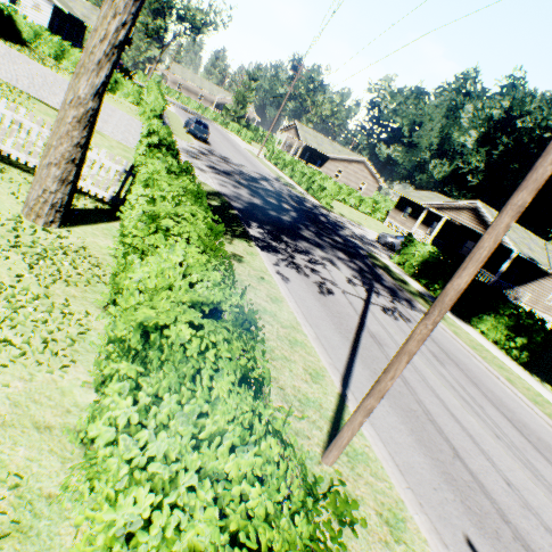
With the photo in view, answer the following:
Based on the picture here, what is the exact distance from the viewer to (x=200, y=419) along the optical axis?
2472 mm

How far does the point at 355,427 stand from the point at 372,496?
106 centimetres

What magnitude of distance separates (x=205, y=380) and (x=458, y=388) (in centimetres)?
1014

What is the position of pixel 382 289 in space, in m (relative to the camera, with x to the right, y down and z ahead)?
(4.82, 0.53, 16.84)

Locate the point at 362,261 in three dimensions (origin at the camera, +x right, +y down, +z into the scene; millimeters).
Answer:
(4722, -909, 20233)

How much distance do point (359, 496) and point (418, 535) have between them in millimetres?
892

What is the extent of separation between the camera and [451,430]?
8581mm

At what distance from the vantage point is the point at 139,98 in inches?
1236

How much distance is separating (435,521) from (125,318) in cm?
543

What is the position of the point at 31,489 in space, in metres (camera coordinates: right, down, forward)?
(-2.26, 1.95, 3.47)

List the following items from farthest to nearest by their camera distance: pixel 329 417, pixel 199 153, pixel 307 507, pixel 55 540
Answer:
pixel 199 153
pixel 329 417
pixel 55 540
pixel 307 507

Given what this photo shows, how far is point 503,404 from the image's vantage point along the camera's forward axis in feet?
38.4

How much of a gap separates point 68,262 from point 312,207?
23.9 m

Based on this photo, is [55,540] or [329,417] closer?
[55,540]

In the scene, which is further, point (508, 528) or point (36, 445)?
point (508, 528)

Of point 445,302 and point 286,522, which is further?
point 445,302

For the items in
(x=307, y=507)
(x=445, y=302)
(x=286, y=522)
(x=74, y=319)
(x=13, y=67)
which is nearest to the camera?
(x=286, y=522)

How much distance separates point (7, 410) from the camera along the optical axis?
3.92 metres

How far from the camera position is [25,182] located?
27.1ft

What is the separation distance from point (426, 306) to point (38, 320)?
1631 centimetres

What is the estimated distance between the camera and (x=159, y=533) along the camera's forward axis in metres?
1.91

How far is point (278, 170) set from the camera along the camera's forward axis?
141 ft

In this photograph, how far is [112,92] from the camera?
30.4 meters
